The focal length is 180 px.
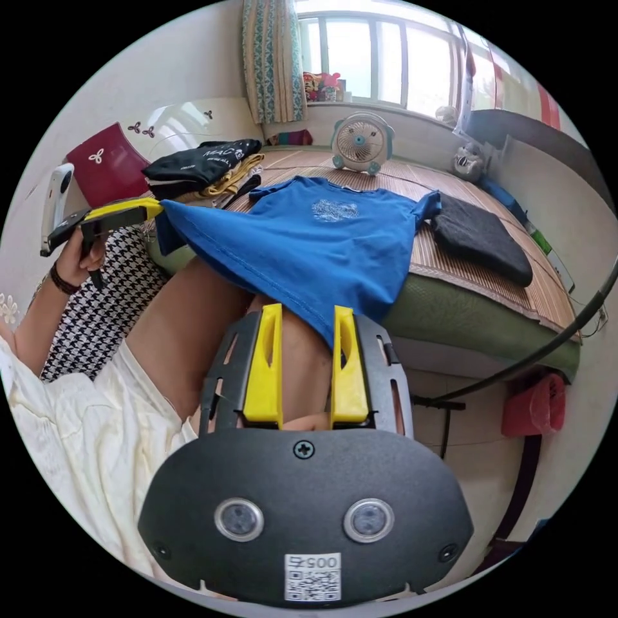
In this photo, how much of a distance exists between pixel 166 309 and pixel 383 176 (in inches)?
46.60

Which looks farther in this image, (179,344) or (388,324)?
(388,324)

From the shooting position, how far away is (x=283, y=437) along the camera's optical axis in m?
0.05

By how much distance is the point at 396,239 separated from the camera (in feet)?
1.37

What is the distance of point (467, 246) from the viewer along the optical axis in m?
0.36

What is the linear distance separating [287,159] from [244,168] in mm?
836

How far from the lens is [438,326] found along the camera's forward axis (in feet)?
1.30

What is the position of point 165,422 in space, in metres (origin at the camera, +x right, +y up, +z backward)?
(-0.232, -0.173, -0.195)

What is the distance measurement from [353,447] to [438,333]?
48.8 cm

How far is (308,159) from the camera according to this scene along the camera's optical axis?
3.417ft

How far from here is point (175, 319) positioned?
27.8 cm

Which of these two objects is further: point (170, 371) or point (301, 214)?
point (301, 214)

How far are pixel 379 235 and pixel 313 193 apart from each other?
1.224 feet

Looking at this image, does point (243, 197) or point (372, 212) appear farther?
point (243, 197)

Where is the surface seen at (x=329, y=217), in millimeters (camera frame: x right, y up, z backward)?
(55, 298, -514)

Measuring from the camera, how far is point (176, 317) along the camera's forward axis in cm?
27.9

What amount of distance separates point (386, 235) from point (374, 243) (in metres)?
0.05

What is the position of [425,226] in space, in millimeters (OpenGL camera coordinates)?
(382, 291, -494)

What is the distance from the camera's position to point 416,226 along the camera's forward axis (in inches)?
18.79

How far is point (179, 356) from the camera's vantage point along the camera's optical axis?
0.27 m

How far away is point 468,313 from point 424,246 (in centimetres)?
22.0

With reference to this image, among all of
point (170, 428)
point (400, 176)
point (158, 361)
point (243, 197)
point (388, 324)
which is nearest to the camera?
point (170, 428)

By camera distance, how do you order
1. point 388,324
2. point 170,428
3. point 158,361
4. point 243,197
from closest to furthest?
point 170,428, point 158,361, point 388,324, point 243,197
